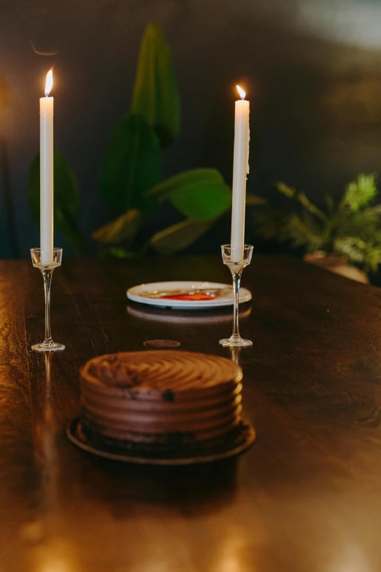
Looking at the white ceramic plate @ (x=190, y=288) and the dark cake plate @ (x=166, y=456), the one further back is the white ceramic plate.
The lit white candle @ (x=47, y=173) sits 1.8 m from the camera.
Of the chocolate cake @ (x=160, y=399) and the candle holder cup @ (x=47, y=272), the object with the longer maximum extent is the chocolate cake.
The scene depth at the candle holder cup @ (x=47, y=272) is 1.9 m.
In the real world, the longest dimension of the lit white candle @ (x=47, y=173) is about 0.3 m.
The true length of the dark cake plate @ (x=166, y=456), not its pixel size, is 0.2 m.
